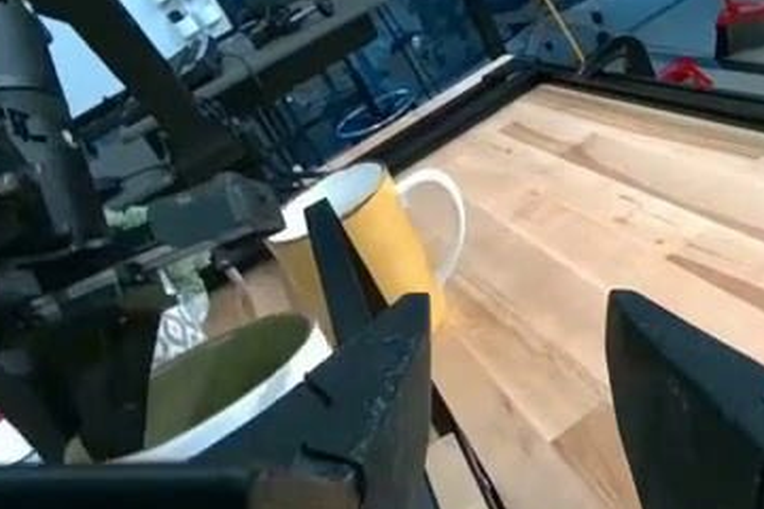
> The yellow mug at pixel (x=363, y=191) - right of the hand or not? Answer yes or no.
No
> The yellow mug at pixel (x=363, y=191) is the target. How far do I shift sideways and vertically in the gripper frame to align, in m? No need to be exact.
0.07 m left, 0.10 m down
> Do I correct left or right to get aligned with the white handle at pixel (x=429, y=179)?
Left
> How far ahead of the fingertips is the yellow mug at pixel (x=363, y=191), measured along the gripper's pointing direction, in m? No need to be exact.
0.34 m
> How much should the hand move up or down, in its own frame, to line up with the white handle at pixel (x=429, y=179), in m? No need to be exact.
0.09 m down
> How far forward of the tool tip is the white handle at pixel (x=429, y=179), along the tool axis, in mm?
347 mm
